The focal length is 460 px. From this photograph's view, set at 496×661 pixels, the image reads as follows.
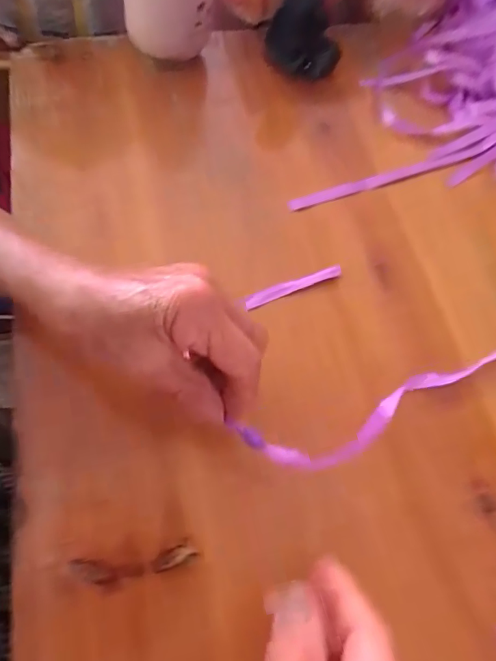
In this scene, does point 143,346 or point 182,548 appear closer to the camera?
point 143,346

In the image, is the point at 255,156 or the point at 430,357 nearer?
the point at 430,357

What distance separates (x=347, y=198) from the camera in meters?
0.375

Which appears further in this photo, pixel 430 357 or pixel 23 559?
pixel 430 357

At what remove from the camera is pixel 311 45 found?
405 mm

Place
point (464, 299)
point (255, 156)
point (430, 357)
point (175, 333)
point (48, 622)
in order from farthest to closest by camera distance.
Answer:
point (255, 156)
point (464, 299)
point (430, 357)
point (48, 622)
point (175, 333)

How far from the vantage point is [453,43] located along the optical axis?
1.460 ft

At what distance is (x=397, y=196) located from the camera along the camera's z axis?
1.285ft

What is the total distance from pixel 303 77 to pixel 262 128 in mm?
73

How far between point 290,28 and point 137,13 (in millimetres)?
133

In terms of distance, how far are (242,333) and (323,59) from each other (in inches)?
13.56

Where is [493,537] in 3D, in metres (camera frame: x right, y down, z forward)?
(0.140, 0.119, 0.288)

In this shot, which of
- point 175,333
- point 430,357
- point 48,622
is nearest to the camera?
point 175,333

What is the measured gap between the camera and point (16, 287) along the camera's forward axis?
21.7cm

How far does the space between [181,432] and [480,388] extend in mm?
201

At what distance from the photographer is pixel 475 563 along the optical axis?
280mm

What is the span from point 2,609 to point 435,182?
465 mm

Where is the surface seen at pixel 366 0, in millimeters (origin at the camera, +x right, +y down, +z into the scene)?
(123, -354, 479)

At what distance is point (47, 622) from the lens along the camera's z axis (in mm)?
239

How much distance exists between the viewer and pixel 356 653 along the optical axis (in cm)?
18.4

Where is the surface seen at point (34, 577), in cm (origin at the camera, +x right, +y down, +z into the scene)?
(-11.7, 13.2, 24.4)

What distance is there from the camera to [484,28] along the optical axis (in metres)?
0.449

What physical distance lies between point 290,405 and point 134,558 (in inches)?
4.96
